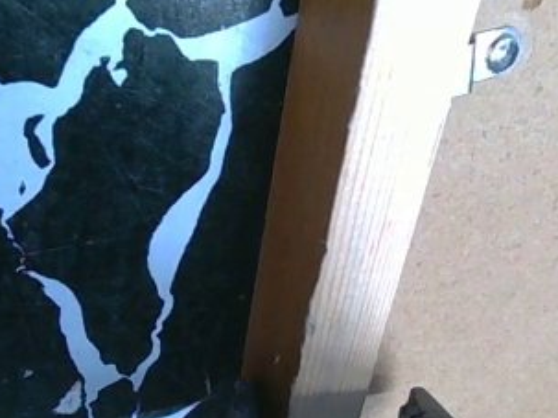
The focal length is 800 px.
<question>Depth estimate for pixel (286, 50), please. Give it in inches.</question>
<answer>4.6</answer>
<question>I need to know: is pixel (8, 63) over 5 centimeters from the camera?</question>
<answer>yes</answer>
